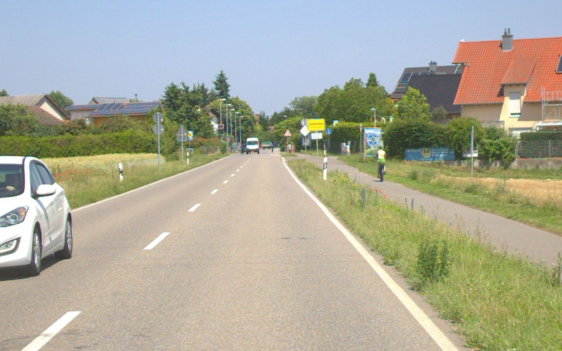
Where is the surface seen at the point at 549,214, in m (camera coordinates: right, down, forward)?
(6.69, 0.96, 35.70)

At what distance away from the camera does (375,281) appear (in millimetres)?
15866

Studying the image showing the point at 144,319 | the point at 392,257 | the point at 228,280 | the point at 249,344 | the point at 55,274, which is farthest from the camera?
the point at 392,257

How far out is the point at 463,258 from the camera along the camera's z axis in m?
17.7

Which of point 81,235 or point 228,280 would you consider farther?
point 81,235

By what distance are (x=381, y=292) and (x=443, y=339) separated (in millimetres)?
3532

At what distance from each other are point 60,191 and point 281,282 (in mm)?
3923

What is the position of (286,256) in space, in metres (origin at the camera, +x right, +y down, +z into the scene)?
(0.08, 1.08, 19.36)

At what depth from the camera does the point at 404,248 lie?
18579 mm

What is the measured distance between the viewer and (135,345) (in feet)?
35.3

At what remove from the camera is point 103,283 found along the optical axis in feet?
51.1

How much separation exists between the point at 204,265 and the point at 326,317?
18.3ft

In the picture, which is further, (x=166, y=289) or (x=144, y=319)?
(x=166, y=289)

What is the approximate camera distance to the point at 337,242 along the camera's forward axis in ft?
72.6

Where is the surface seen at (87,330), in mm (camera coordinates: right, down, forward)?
(-1574, 1253, 11697)

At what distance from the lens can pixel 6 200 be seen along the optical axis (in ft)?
57.8

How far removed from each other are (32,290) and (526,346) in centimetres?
706

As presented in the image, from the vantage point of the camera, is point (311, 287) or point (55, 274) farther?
point (55, 274)

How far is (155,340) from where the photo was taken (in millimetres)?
11063

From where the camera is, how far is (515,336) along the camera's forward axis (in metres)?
10.3

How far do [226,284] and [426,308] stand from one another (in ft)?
9.69

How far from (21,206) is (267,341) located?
7.10 metres

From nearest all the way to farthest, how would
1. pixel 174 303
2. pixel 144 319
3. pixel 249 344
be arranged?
pixel 249 344 → pixel 144 319 → pixel 174 303
